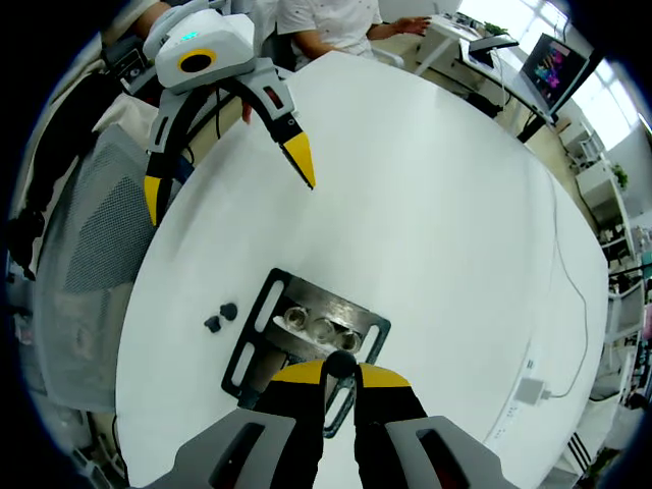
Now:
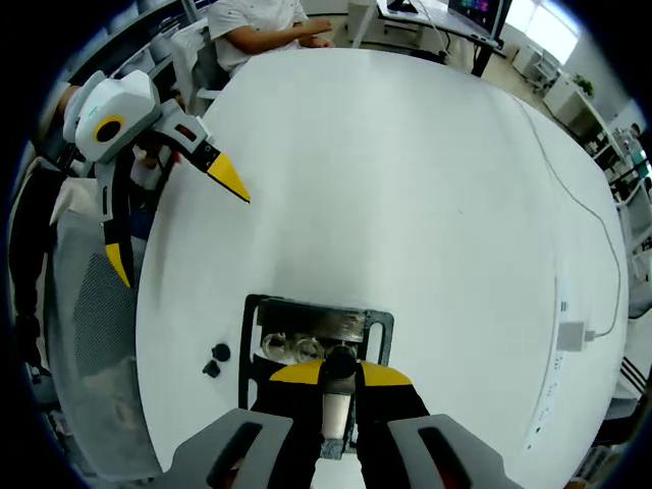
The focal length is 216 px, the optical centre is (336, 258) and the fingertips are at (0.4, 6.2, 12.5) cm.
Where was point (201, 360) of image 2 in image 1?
[205, 313]
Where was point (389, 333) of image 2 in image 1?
[383, 336]
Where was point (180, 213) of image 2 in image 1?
[228, 170]
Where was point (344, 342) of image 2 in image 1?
[352, 331]
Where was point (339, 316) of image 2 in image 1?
[353, 309]
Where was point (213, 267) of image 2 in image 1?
[246, 232]
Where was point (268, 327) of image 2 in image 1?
[291, 302]
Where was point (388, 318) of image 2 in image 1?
[386, 324]
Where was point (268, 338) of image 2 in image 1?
[291, 311]
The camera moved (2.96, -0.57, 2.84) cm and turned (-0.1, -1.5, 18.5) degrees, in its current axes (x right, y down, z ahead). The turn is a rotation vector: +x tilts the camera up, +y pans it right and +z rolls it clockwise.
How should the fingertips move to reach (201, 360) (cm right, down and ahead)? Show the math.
Same point in image 1: (205, 313)
Lens distortion: too large to triangulate
Depth ≈ 17.8 cm
Right of the camera ≈ -14.4 cm
Down from the camera ≈ 10.9 cm
Offset = (right, down, depth) − fingertips = (-14.4, 10.9, 17.8) − (0.4, 6.2, 12.5) = (-14.8, 4.7, 5.3) cm
If I closed now, would that point be between the fingertips? no
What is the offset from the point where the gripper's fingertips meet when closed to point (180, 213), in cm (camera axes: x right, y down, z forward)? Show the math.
Same point in image 1: (228, 170)
Lens distortion: too large to triangulate
Depth ≈ 21.8 cm
Right of the camera ≈ -19.7 cm
Down from the camera ≈ -5.7 cm
Offset = (right, down, depth) − fingertips = (-19.7, -5.7, 21.8) − (0.4, 6.2, 12.5) = (-20.1, -11.9, 9.3) cm
If I closed now, would that point be between the fingertips? no
